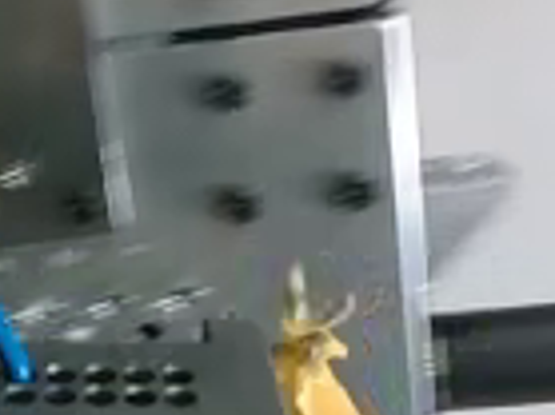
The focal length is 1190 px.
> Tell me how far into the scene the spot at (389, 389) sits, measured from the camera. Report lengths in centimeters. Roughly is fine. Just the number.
34
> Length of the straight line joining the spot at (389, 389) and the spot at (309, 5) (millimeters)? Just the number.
108
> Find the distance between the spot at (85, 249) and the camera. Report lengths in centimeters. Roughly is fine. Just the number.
33
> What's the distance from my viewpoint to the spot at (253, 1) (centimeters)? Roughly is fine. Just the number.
32
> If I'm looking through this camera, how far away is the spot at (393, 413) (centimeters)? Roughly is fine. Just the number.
35
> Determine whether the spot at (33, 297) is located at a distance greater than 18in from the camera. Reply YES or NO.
NO
